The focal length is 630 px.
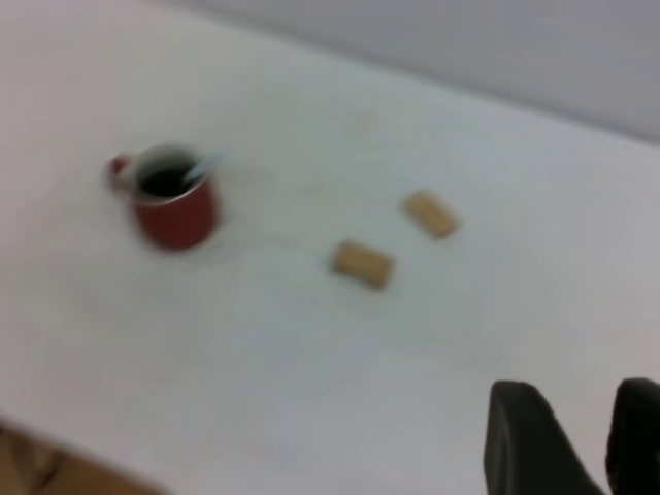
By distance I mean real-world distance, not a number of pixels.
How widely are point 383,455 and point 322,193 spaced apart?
11.85 inches

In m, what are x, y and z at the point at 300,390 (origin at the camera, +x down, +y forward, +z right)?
(0.132, 0.603, -0.023)

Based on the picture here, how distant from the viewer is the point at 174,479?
0.556 meters

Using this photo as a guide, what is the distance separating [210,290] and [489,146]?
0.379 meters

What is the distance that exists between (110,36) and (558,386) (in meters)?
0.703

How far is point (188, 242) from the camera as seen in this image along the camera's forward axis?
0.677 metres

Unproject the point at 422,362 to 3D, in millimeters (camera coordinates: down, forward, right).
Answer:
(108, 622, 96)

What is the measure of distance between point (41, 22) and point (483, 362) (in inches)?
28.46

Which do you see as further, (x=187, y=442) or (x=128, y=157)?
(x=128, y=157)

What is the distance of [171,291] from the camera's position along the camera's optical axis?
0.653 metres

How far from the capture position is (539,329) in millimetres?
644

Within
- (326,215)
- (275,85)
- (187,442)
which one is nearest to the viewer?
(187,442)

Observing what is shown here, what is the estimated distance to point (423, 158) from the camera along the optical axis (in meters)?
0.758

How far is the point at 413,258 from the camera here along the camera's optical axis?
0.684m

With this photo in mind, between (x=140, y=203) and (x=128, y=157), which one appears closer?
(x=140, y=203)

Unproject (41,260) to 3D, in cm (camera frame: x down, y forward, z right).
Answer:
(0.8, 66.8, -29.9)

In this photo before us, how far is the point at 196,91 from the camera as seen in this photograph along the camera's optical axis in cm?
80.3

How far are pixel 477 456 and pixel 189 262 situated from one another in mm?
348

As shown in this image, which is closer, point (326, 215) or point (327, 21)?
point (326, 215)

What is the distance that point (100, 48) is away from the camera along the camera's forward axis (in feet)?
2.740

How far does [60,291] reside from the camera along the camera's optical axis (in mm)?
650

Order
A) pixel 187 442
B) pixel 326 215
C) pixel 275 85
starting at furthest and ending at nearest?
1. pixel 275 85
2. pixel 326 215
3. pixel 187 442

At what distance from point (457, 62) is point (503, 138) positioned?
0.383 feet
